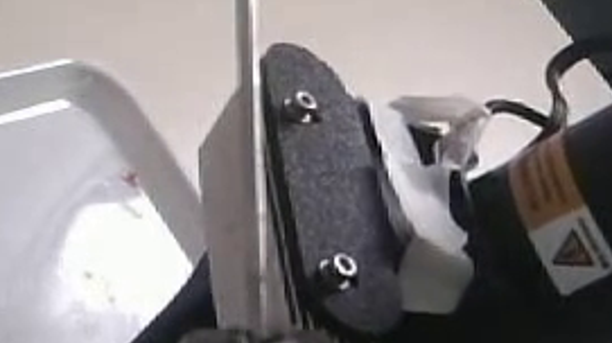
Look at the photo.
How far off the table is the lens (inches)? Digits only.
10
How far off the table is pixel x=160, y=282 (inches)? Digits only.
0
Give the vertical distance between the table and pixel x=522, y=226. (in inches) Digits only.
6
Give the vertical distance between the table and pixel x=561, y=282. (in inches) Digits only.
6
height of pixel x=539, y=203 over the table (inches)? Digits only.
7
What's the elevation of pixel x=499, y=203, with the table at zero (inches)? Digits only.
6
